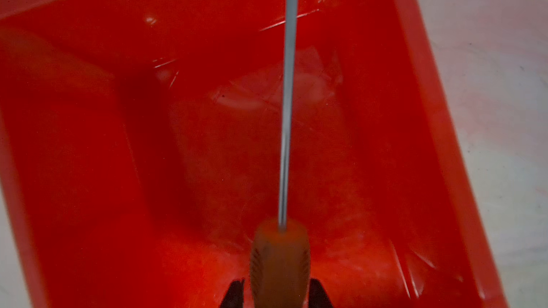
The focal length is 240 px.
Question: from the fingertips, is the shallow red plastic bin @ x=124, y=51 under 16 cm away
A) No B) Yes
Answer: B

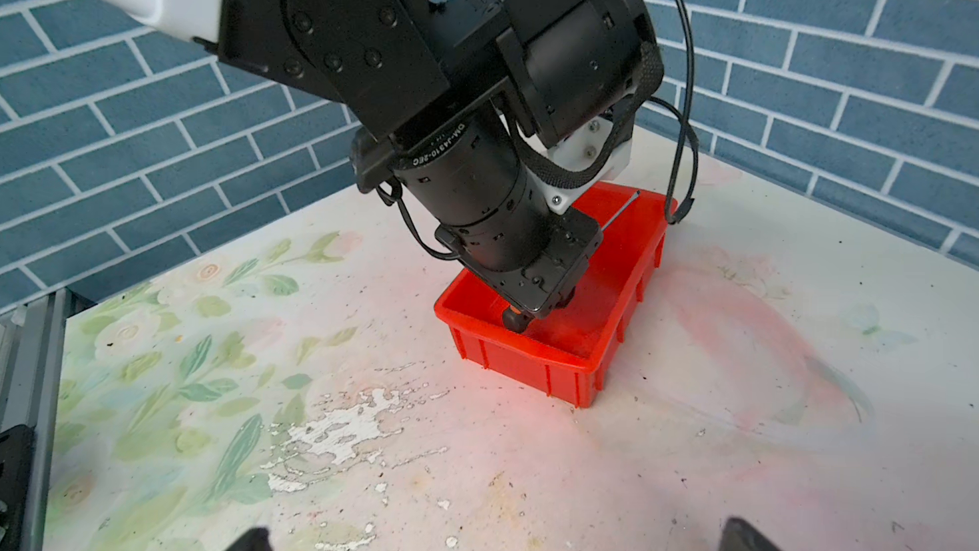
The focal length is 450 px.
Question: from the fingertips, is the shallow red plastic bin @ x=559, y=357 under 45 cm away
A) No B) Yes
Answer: B

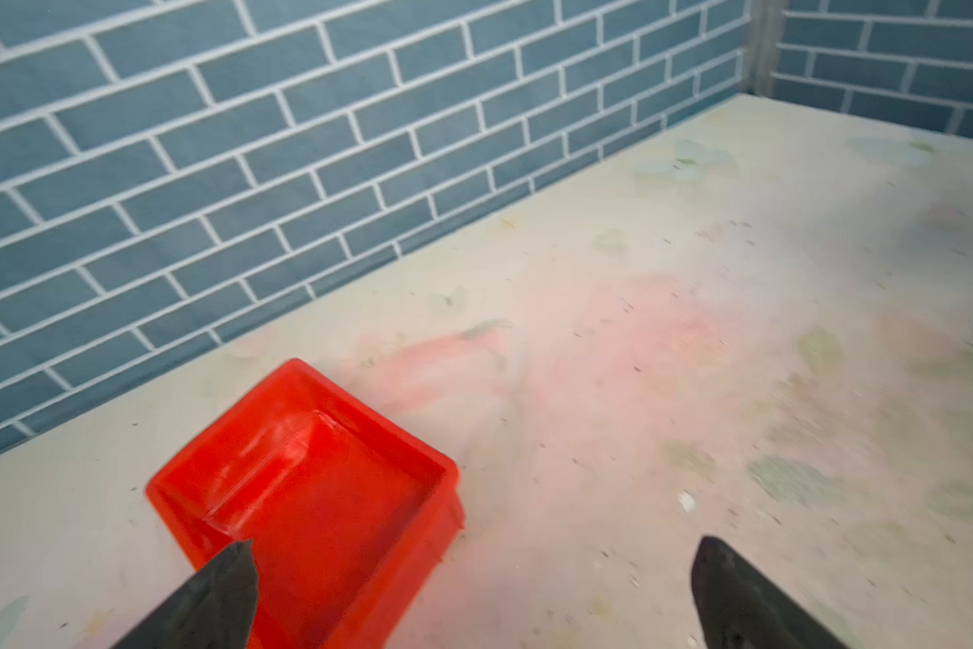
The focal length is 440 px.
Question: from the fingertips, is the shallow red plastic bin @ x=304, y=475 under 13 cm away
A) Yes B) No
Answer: B

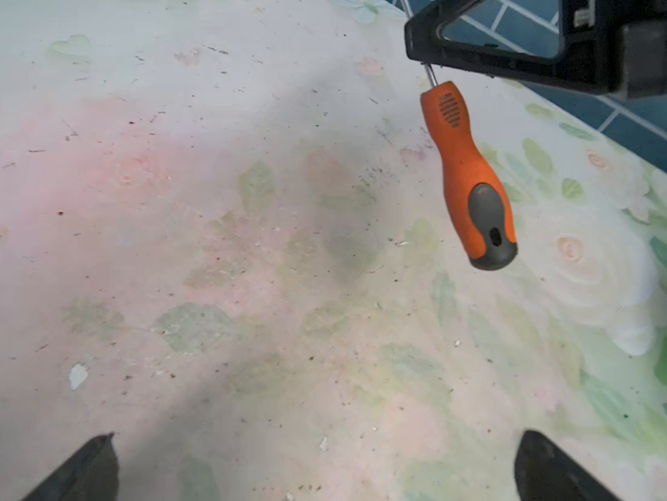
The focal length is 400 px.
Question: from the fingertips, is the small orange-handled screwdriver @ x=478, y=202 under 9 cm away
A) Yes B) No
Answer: B

